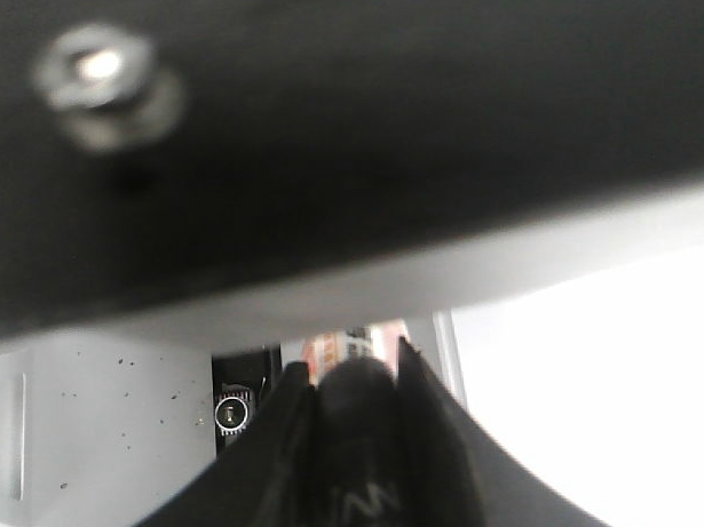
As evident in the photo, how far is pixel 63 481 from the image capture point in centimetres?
54.2

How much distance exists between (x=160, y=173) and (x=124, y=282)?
3.8 centimetres

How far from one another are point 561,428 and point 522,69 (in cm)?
27.4

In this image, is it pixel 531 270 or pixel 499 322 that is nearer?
pixel 531 270

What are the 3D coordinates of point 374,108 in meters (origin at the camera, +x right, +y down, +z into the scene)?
(0.005, -0.032, 0.116)

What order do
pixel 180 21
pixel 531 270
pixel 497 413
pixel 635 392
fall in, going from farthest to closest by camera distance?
pixel 497 413 → pixel 635 392 → pixel 531 270 → pixel 180 21

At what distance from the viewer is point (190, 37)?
0.111 m

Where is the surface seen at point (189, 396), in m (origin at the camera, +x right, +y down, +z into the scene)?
(-0.230, 0.188, 0.807)

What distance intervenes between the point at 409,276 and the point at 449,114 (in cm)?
5.6

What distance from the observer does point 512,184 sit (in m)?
0.134

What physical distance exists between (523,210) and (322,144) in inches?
2.23

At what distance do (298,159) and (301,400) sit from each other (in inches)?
2.14

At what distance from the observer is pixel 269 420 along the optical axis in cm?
9.2

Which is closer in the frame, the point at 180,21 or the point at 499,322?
the point at 180,21

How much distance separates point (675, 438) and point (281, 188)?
0.819ft

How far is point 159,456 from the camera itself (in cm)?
70.5

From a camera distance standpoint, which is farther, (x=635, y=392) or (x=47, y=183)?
(x=635, y=392)

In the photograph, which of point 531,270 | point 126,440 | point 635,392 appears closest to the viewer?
point 531,270

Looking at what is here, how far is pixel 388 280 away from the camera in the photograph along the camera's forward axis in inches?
6.35

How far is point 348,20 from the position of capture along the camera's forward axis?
0.343ft

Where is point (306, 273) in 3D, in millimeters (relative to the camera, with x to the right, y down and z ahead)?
(-13, 3, 155)

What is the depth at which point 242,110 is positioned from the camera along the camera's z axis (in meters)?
0.118

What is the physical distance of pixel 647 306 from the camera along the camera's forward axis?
291 mm
